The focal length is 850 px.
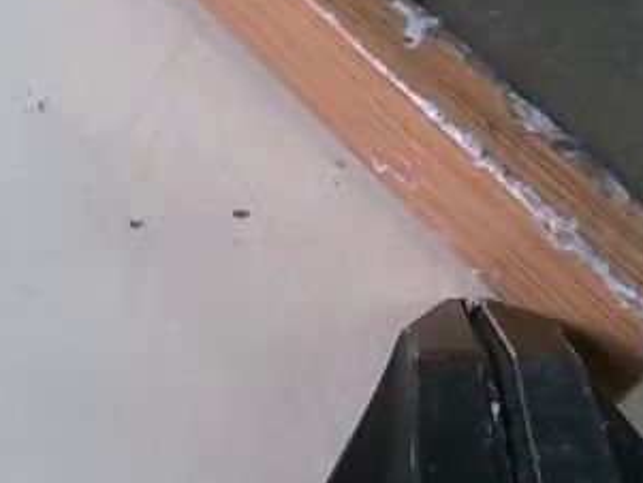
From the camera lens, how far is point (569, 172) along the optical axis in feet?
0.29

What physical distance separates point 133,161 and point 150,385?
33 mm

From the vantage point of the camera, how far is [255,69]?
0.400ft

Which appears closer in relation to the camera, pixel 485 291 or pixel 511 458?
pixel 511 458

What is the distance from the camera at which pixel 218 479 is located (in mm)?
99

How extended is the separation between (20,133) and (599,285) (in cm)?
8.2

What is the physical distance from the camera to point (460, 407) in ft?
0.23

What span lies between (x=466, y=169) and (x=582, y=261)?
0.02 m

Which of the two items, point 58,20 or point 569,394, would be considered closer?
point 569,394

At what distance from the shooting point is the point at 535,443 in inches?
2.61

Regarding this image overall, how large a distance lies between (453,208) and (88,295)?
4.8 centimetres

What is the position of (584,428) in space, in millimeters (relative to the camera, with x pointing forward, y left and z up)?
(67, -22, -15)

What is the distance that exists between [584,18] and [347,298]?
1.80 inches

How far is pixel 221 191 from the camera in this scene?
0.391 ft

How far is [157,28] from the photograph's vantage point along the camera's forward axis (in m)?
0.13

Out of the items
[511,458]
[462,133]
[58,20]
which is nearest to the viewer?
[511,458]

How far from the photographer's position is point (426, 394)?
0.07 meters

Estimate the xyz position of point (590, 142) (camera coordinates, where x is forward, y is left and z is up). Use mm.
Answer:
(95, -31, 11)

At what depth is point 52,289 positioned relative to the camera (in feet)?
0.36

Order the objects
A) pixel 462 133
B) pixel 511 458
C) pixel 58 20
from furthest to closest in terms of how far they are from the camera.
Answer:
1. pixel 58 20
2. pixel 462 133
3. pixel 511 458

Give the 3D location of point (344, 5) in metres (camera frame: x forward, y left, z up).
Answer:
(0.101, -0.003, 0.028)

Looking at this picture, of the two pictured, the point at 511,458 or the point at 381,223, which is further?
the point at 381,223

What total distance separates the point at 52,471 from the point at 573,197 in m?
0.07
